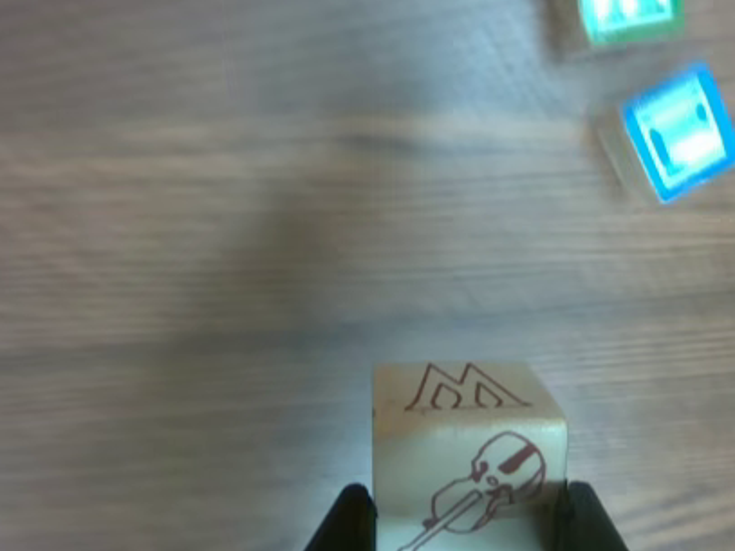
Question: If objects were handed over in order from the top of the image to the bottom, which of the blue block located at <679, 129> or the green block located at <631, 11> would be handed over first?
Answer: the green block

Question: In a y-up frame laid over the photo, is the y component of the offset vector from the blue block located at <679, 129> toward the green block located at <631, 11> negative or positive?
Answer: positive

